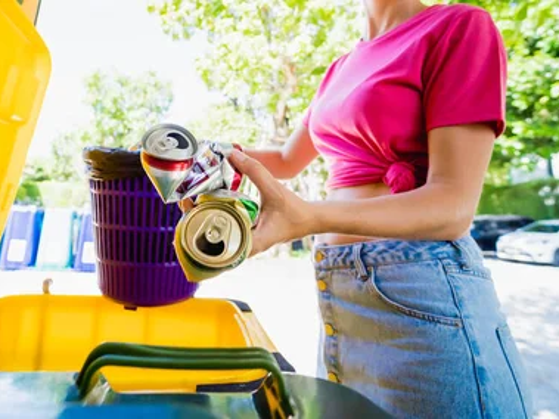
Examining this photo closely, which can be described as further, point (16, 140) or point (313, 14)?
point (313, 14)

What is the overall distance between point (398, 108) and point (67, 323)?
71cm

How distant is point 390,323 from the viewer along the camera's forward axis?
76cm

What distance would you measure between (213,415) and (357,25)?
5.16 m

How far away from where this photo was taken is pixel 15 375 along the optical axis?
407 mm

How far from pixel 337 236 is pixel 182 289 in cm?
31

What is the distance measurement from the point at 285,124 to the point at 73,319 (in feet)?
19.6

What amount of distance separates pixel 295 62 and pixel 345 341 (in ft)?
17.7

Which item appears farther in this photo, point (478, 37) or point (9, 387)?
point (478, 37)

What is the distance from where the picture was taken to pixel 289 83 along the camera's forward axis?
19.9 ft

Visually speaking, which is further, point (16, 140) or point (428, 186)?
point (16, 140)

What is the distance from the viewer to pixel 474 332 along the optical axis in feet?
2.35

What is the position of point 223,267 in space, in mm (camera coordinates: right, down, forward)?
(-54, 55, 434)

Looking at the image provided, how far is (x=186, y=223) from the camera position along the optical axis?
43 cm

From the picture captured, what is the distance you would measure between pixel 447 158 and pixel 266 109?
5966 millimetres

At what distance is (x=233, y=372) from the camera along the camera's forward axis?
2.19 feet

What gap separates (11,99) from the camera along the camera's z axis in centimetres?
87

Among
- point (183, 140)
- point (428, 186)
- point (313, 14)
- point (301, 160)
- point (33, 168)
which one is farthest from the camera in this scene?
point (33, 168)

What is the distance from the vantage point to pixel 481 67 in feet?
2.39

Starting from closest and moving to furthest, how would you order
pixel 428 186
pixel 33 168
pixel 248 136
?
pixel 428 186, pixel 248 136, pixel 33 168

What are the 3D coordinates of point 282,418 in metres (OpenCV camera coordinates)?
(0.00, 0.17, 0.38)

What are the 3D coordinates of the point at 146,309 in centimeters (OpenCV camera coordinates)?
(-26, 19, 87)

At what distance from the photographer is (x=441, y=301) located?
0.73 metres
